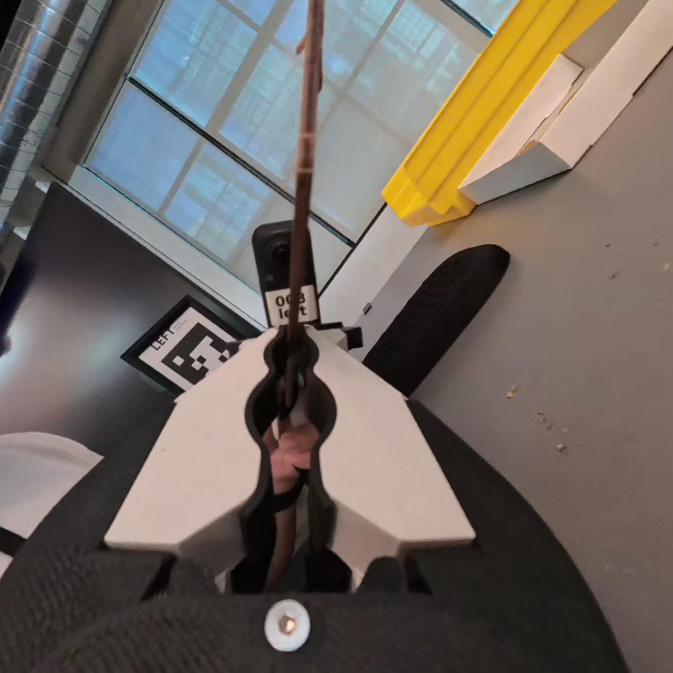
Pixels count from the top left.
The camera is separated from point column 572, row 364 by 0.172 m.
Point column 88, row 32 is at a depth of 2.104 m.
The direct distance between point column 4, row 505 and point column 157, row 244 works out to 2.949 m.
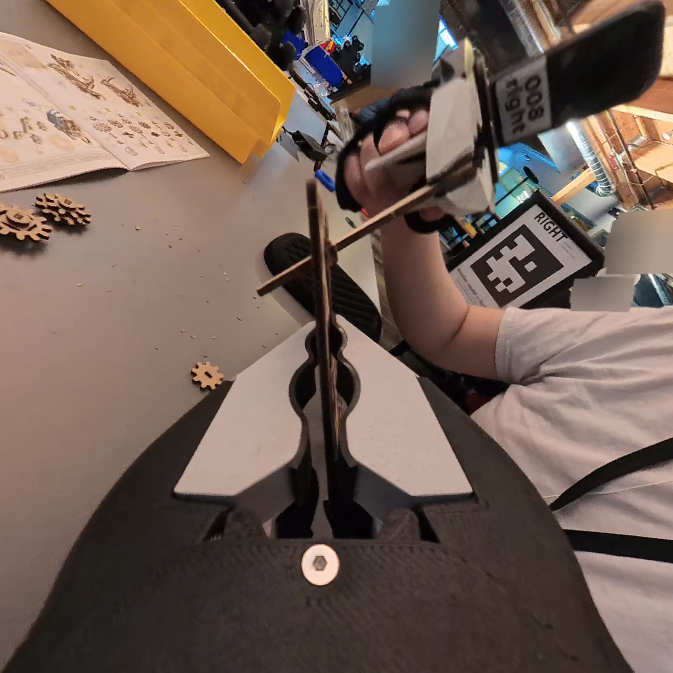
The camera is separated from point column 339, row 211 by 0.691 m.
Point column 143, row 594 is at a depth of 0.045 m.
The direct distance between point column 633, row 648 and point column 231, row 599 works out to 0.335 m.
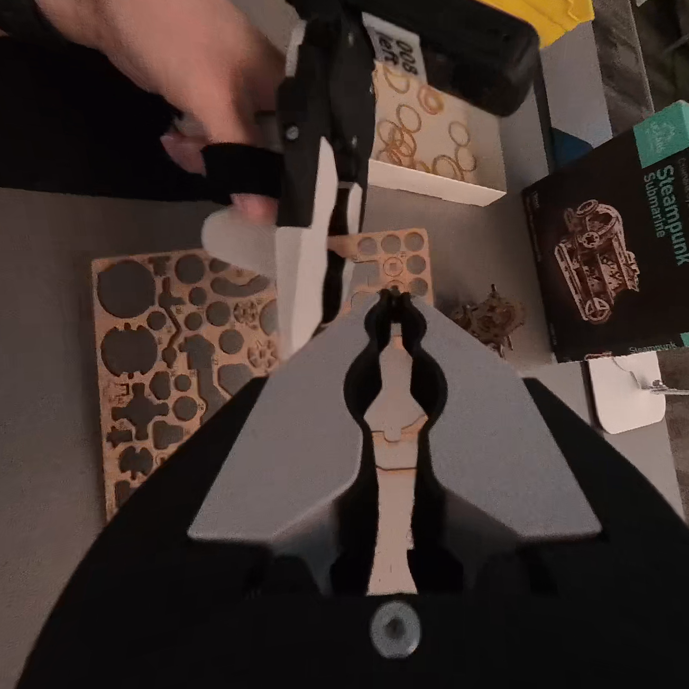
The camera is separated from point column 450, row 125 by 0.420 m.
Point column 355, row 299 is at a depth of 0.275 m.
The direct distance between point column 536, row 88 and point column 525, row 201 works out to 0.183 m.
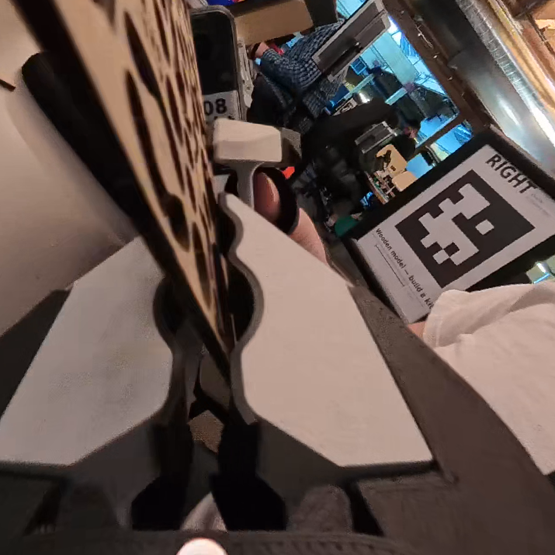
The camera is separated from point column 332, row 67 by 1.827 m.
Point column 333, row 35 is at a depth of 1.725 m.
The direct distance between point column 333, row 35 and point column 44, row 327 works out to 1.896 m.
